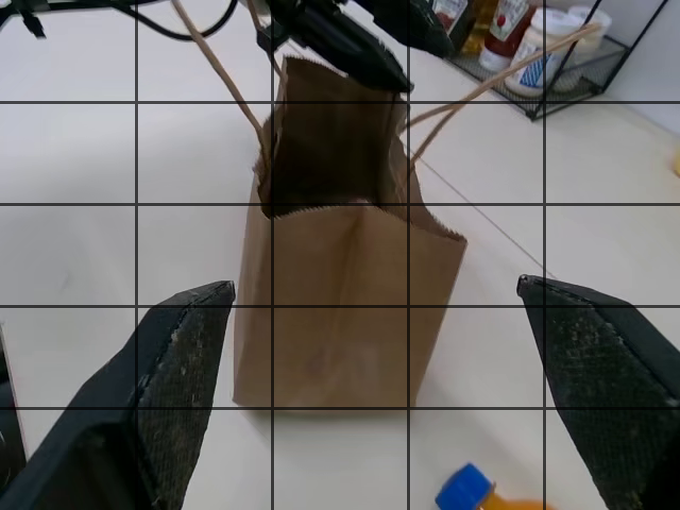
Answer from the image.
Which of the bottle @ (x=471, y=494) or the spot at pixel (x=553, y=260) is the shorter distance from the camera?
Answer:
The bottle @ (x=471, y=494)
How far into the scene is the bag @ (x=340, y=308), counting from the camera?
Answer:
~20 centimetres
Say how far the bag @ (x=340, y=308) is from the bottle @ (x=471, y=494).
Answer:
~14 centimetres
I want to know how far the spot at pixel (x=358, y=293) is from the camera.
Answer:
~20 centimetres
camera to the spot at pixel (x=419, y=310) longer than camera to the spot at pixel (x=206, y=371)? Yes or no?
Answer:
Yes
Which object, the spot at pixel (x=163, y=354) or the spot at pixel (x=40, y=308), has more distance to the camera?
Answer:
The spot at pixel (x=40, y=308)
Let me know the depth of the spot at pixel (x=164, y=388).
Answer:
~6 centimetres
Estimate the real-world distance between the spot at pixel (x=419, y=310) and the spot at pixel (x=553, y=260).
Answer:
~24 centimetres
